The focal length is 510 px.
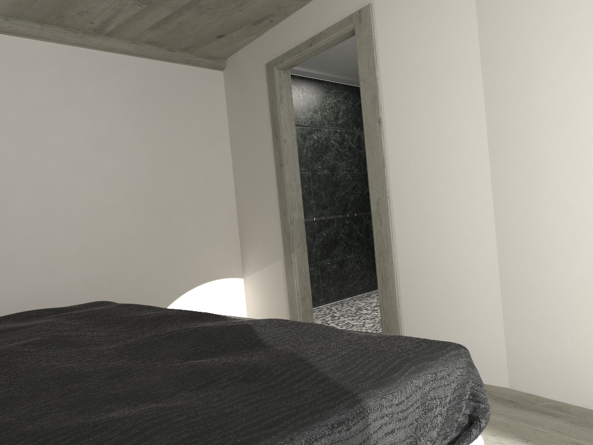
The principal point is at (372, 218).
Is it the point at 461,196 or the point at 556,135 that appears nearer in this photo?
the point at 556,135

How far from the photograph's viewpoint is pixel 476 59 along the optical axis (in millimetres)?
2958

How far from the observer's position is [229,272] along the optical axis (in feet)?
17.1

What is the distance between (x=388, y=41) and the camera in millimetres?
3359

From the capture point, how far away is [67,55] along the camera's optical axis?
4147 millimetres

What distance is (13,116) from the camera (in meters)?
3.84

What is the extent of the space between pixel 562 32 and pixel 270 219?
122 inches

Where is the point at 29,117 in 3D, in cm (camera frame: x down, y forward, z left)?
(-78, 392, 266)

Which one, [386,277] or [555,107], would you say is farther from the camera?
[386,277]

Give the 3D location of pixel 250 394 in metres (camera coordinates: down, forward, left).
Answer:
(0.35, 1.01, 0.24)

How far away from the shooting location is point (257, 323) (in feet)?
5.41

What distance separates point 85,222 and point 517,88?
11.6 feet

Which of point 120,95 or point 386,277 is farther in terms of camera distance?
point 120,95

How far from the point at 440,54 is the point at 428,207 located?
95 centimetres

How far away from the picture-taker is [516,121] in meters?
2.79

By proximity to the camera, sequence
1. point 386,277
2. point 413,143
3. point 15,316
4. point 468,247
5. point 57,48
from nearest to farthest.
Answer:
point 15,316
point 468,247
point 413,143
point 386,277
point 57,48

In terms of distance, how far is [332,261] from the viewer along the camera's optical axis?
634 centimetres

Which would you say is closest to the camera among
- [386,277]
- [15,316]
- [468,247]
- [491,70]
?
[15,316]

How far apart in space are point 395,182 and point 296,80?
125 inches

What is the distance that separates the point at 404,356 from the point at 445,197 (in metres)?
2.08

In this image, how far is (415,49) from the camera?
3227 millimetres

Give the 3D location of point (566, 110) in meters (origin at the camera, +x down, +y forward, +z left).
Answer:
(-0.55, 2.57, -0.99)

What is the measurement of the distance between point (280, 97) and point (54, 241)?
217cm
